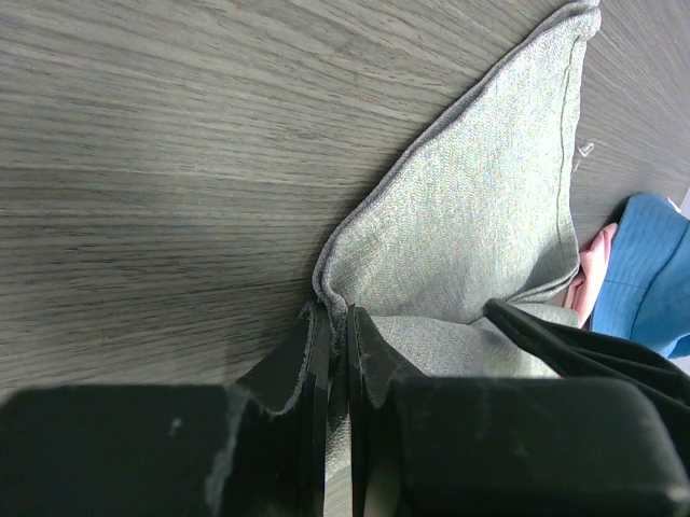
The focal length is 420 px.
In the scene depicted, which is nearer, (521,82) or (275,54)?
(275,54)

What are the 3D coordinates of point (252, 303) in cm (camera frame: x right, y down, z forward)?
(-2.9, 1.3, 13.2)

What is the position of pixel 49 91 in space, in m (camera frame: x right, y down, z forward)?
(-0.056, -0.032, 0.079)

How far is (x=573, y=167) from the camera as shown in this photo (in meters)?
0.28

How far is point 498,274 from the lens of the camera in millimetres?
245

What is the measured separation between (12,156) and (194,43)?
0.142 feet

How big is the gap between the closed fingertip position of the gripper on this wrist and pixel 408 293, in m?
0.05

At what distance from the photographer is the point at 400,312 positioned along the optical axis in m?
0.19

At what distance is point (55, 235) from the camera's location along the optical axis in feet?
0.29

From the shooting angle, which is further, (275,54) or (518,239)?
(518,239)

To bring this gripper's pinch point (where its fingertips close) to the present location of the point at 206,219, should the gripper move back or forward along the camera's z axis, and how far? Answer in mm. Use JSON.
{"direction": "back", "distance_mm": 38}

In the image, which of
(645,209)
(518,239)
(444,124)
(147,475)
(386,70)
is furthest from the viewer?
(645,209)

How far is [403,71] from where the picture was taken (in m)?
0.14

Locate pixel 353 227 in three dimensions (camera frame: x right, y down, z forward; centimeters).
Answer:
(0.2, -1.2, 14.8)

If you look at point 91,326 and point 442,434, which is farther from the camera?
point 91,326

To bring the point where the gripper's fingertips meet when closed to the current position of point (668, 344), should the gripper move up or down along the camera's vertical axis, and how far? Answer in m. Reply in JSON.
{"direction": "down", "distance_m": 0.055}

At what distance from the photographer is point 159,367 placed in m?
0.12

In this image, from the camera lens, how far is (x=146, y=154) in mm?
95

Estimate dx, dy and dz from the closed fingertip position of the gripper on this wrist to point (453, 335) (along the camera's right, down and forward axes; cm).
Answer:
(5.2, 1.6, 4.2)

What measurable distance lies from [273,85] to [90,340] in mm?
78

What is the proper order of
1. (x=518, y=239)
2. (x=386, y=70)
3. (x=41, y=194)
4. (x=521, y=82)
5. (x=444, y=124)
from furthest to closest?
(x=518, y=239), (x=521, y=82), (x=444, y=124), (x=386, y=70), (x=41, y=194)

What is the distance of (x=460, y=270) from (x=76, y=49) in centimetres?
18.1

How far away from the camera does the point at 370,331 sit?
11.1 cm

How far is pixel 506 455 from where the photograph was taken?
3.1 cm

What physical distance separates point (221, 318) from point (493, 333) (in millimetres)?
142

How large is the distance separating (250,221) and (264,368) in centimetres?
4.9

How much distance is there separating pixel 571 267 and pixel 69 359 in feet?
0.99
